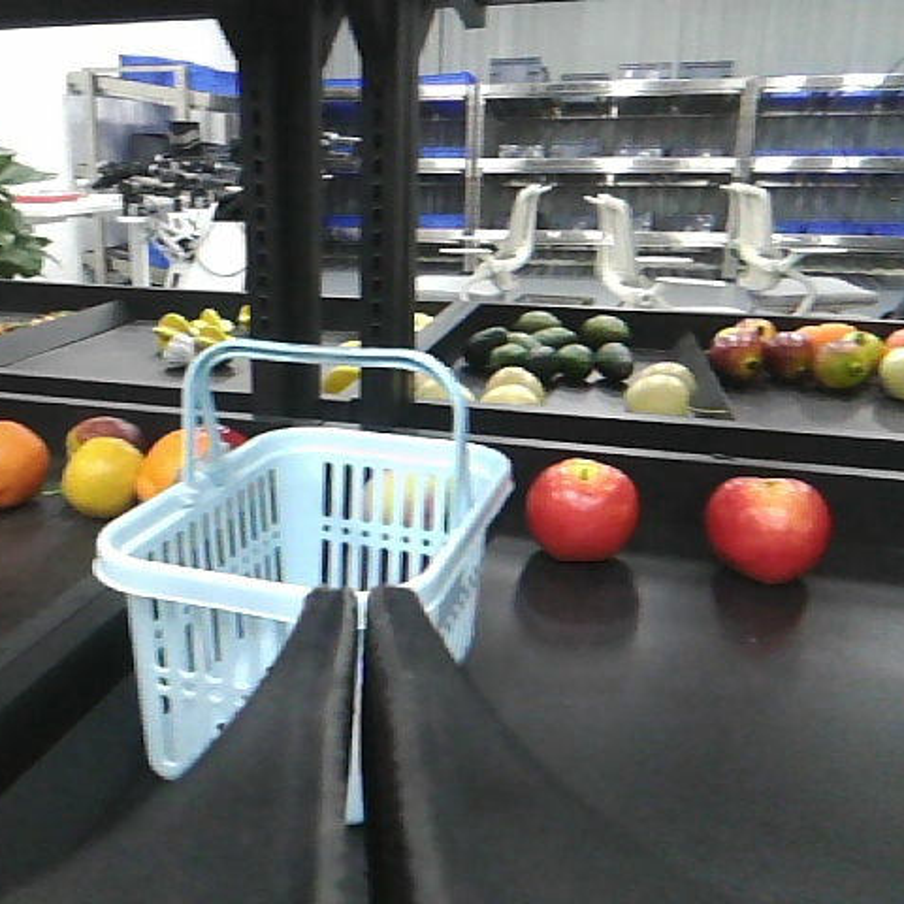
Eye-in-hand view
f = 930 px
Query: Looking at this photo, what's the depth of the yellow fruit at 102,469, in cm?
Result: 92.9 centimeters
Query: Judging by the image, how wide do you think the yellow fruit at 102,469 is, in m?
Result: 0.070 meters
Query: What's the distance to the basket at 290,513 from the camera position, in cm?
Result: 73.7 centimeters
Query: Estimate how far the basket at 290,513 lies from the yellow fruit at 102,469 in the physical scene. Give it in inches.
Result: 11.0 inches
